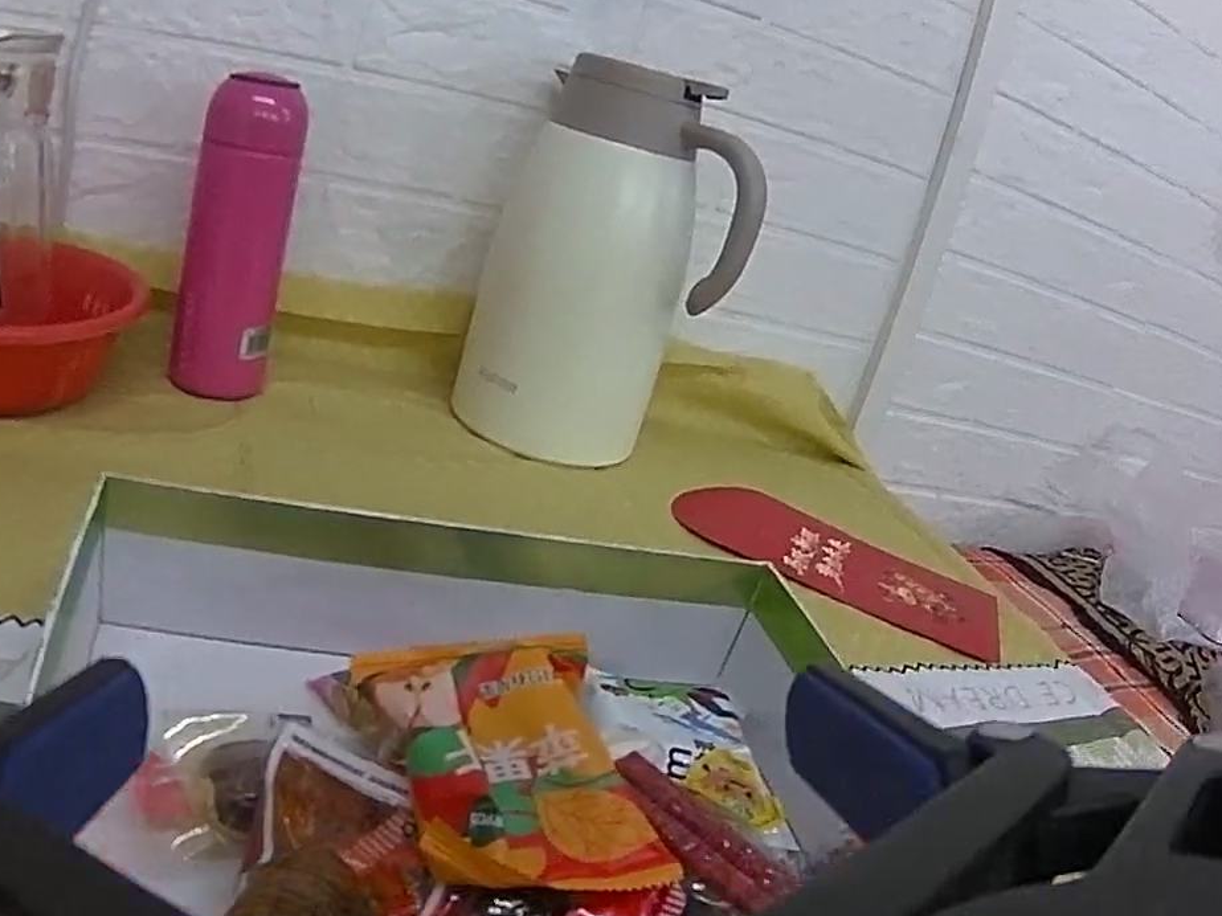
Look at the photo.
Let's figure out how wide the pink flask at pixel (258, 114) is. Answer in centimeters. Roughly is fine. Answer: 6 centimeters.
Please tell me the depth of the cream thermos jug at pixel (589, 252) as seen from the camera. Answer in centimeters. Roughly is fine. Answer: 59 centimeters.
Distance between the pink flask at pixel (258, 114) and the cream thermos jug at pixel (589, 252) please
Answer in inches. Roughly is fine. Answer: 8 inches.
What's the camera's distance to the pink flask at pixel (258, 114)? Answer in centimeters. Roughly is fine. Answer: 54 centimeters.
